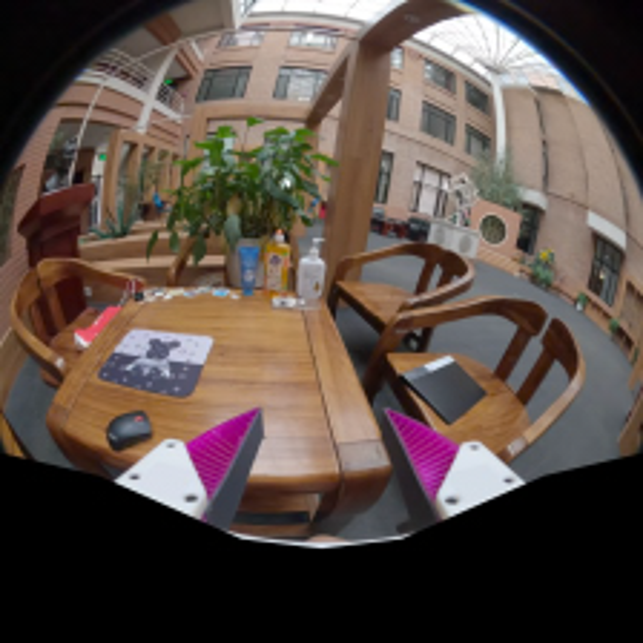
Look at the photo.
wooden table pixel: (x=245, y=374)
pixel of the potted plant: (x=254, y=188)
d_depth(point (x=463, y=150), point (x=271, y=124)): 77.1 centimeters.
